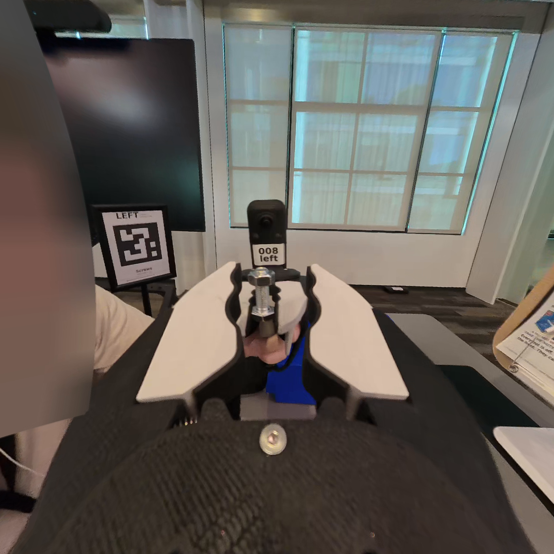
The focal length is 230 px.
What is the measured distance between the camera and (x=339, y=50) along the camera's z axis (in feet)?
8.023

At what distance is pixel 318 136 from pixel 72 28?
7.221 ft

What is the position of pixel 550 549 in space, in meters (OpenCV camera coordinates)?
(0.319, 0.318, 0.271)

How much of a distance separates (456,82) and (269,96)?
2.039 metres

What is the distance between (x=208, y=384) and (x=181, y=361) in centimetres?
1.3

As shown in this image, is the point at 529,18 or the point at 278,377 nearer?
the point at 278,377

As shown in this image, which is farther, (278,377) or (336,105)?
(336,105)

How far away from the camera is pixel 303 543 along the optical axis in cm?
3.8

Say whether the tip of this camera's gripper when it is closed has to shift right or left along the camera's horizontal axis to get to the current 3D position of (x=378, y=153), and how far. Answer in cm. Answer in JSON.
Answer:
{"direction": "right", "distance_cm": 120.8}

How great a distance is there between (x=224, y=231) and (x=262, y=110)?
4.685 feet

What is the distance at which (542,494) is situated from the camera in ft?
1.057

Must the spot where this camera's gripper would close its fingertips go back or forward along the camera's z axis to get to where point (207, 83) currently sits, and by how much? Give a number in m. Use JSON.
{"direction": "forward", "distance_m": 2.317}

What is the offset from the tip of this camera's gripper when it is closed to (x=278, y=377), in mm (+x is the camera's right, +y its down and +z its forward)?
(4, 192, 285)

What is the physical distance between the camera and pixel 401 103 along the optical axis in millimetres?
2593

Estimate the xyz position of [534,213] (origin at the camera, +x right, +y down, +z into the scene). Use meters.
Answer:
(2.869, -0.712, 2.590)

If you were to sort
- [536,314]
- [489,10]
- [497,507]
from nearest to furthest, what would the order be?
[497,507]
[536,314]
[489,10]

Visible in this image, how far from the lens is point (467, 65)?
2486mm

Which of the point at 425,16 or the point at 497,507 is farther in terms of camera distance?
the point at 425,16

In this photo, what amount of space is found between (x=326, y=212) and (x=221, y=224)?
133.2 cm

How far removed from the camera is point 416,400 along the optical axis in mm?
62

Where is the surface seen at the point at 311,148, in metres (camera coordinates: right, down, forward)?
(0.402, -1.512, 2.735)

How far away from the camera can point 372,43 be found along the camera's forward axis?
243.0 cm

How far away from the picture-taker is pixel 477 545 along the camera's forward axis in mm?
37

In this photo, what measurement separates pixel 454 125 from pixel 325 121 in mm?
1473

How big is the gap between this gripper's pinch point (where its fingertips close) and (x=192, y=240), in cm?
281.9

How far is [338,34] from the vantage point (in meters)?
2.404

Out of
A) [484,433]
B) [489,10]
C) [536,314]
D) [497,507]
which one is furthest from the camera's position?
[489,10]
